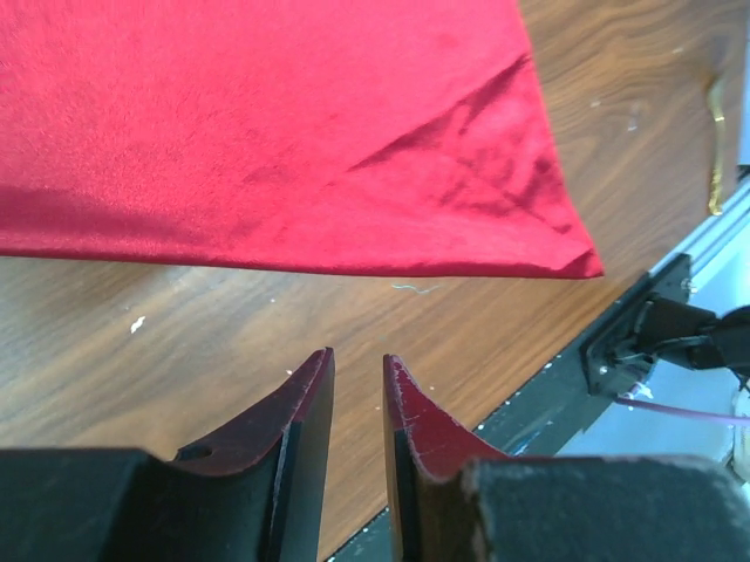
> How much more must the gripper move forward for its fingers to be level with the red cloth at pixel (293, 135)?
0.130 m.
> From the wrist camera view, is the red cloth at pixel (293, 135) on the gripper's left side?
yes
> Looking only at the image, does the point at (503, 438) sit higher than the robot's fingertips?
No.
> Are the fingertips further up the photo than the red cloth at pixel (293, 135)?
No.
